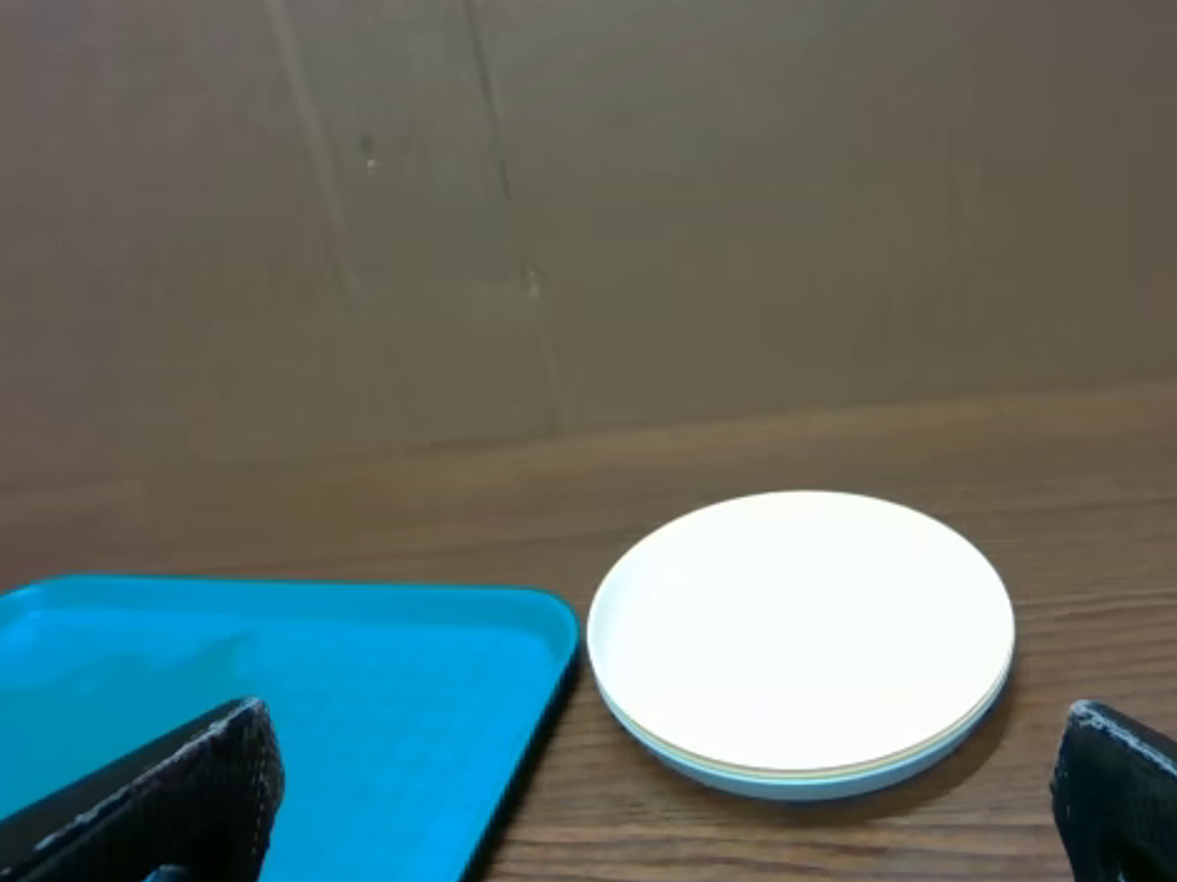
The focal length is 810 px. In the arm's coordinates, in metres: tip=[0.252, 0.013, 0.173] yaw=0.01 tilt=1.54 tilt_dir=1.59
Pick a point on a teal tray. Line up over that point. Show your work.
Teal tray: at (406, 675)
Where the gripper would land: below the picture
Gap right in the picture ≈ -0.160 m
Gap up in the picture ≈ 0.241 m
Picture right, in the arm's axes = (cos(yaw), sin(yaw)) = (cos(0.01), sin(0.01)) = (1.000, 0.010)
Picture up, in the arm's axes = (-sin(yaw), cos(yaw)) = (-0.010, 1.000)
Move = gap right × picture right + gap up × picture up = -0.160 × (1.000, 0.010) + 0.241 × (-0.010, 1.000) = (-0.162, 0.239) m
New position = tip + move = (0.252, 0.013) + (-0.162, 0.239) = (0.090, 0.252) m
Distance to move = √((-0.162)² + 0.239²) = 0.289 m
Lined up to begin with (within 0.02 m)? 0.289 ≥ 0.02, so no
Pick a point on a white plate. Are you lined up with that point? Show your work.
White plate: at (800, 625)
Where the gripper would land: below the picture
Gap right in the picture ≈ 0.036 m
Gap up in the picture ≈ 0.235 m
Picture right, in the arm's axes = (cos(yaw), sin(yaw)) = (cos(0.01), sin(0.01)) = (1.000, 0.010)
Picture up, in the arm's axes = (-sin(yaw), cos(yaw)) = (-0.010, 1.000)
Move = gap right × picture right + gap up × picture up = 0.036 × (1.000, 0.010) + 0.235 × (-0.010, 1.000) = (0.034, 0.235) m
New position = tip + move = (0.252, 0.013) + (0.034, 0.235) = (0.286, 0.248) m
Distance to move = √(0.034² + 0.235²) = 0.237 m
Lined up (within 0.02 m)? 0.237 ≥ 0.02, so no
